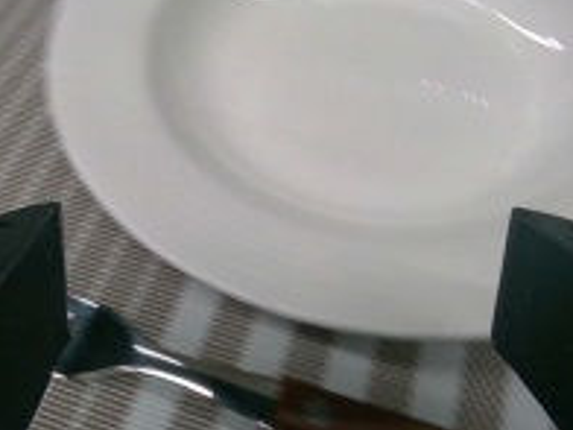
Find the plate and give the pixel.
(416, 65)
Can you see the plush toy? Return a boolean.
False
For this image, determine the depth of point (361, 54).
~23.2 centimetres
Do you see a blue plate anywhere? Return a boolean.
False
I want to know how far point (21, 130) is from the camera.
~21.6 centimetres
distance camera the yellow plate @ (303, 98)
Not in frame
